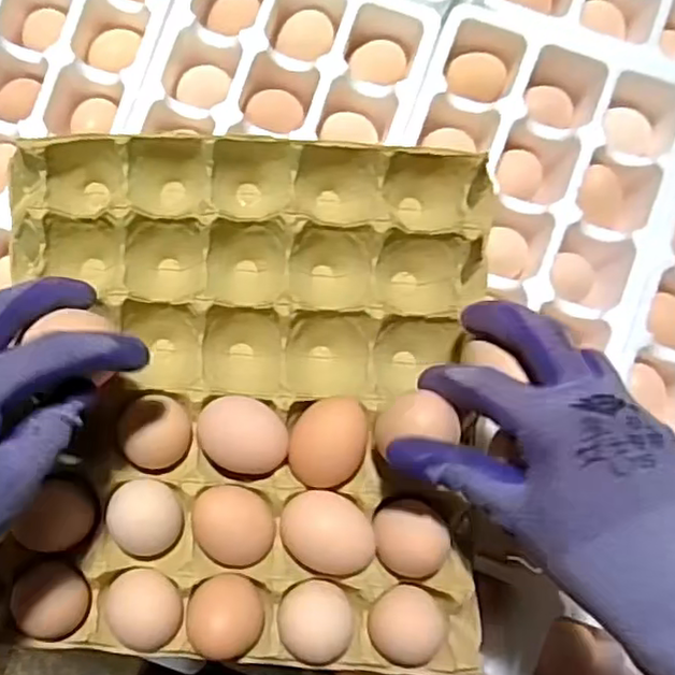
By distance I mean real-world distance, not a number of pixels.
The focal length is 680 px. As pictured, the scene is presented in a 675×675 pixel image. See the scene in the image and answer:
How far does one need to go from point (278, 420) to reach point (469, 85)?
319mm

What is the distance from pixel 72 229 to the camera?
1.277 feet

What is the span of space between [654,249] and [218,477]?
1.110 feet

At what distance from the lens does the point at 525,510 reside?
30.2 cm

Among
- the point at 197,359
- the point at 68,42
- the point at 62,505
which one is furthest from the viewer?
the point at 68,42

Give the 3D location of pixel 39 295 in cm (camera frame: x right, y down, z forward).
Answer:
(-13.6, -1.9, 29.1)

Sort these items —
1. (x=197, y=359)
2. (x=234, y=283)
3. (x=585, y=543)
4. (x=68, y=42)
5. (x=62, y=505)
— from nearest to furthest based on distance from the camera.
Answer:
1. (x=585, y=543)
2. (x=62, y=505)
3. (x=197, y=359)
4. (x=234, y=283)
5. (x=68, y=42)

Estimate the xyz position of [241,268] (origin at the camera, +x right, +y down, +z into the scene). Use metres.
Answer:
(-0.063, -0.042, 0.424)

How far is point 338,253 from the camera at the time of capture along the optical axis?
42.2 centimetres

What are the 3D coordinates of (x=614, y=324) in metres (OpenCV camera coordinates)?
(0.181, -0.007, 0.497)

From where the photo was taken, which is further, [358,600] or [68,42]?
[68,42]

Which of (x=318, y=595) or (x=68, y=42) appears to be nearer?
(x=318, y=595)

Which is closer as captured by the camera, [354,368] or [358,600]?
[358,600]

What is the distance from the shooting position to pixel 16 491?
25.0 cm

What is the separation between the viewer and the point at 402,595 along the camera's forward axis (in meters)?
0.374

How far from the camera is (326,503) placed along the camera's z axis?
1.221ft

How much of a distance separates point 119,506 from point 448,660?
19.7cm

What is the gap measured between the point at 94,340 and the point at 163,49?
0.969 feet

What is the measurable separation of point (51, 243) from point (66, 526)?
166mm

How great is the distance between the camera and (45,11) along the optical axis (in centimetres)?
51.7

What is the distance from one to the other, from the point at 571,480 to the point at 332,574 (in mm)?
140

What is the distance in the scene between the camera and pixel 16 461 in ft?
0.823

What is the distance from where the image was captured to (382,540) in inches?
14.57
